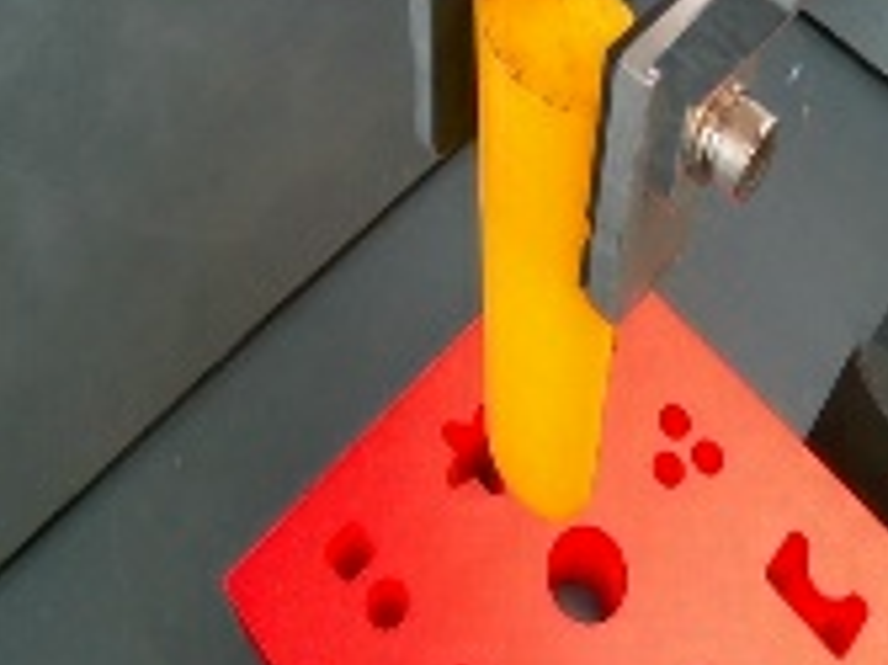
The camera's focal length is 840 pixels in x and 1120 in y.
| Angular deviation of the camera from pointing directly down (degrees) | 35 |
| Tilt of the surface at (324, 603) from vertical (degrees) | 89 |
